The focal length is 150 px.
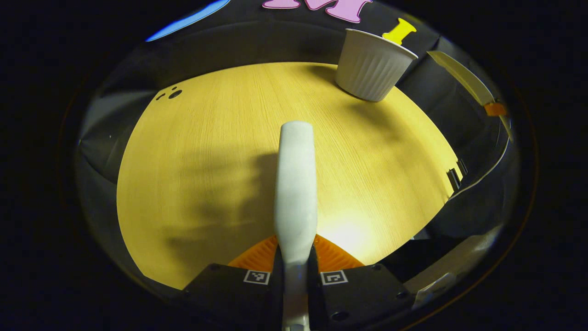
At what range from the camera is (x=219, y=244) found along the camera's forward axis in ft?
0.550

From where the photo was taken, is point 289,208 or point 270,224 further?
point 270,224

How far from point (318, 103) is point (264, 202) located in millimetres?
279

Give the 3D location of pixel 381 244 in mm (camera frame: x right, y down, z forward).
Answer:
(154, 151, 187)

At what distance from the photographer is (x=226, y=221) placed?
0.610 ft

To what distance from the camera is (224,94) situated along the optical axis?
0.311 meters

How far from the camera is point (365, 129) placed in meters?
0.298

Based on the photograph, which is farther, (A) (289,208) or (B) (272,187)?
(B) (272,187)

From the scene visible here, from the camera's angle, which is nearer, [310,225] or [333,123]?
[310,225]

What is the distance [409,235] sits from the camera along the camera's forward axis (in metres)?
0.194

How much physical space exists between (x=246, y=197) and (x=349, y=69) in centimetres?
40.3

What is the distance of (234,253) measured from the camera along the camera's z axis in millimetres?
164

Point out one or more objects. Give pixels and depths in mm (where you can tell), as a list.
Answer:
- white broom (295, 184): 114 mm
- bin (372, 65)
- yellow desk (206, 151): 233 mm

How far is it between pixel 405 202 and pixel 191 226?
1.285 feet

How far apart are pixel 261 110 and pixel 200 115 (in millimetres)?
145

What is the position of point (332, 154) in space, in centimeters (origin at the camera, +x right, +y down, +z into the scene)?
(7.1, -2.7, 25.8)

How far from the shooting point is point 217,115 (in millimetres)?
275

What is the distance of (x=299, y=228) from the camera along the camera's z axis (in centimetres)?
9.9
